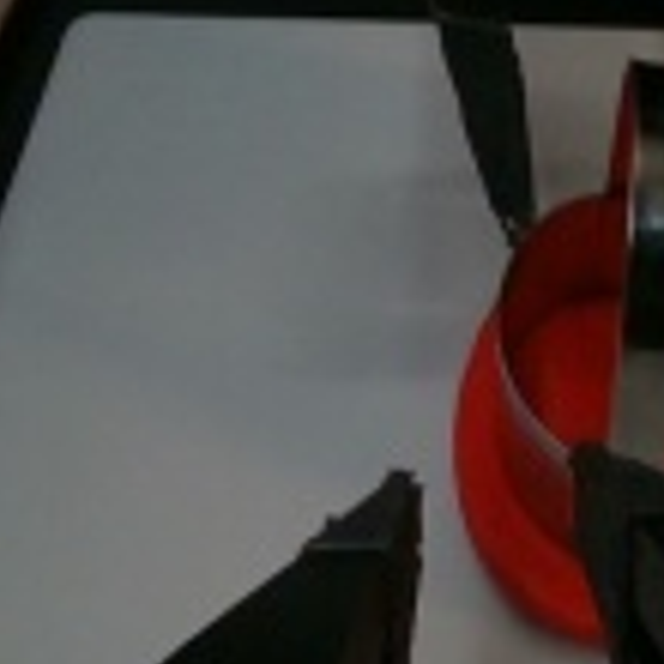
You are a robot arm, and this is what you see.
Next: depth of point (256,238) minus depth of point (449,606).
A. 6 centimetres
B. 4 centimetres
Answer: A
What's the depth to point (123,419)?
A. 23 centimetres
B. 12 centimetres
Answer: A
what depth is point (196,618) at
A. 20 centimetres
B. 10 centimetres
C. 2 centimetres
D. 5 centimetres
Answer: A
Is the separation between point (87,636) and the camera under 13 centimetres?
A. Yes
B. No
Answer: B
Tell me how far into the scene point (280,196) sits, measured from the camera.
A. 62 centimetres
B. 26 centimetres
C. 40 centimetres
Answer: B
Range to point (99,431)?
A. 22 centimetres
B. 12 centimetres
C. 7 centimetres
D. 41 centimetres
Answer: A
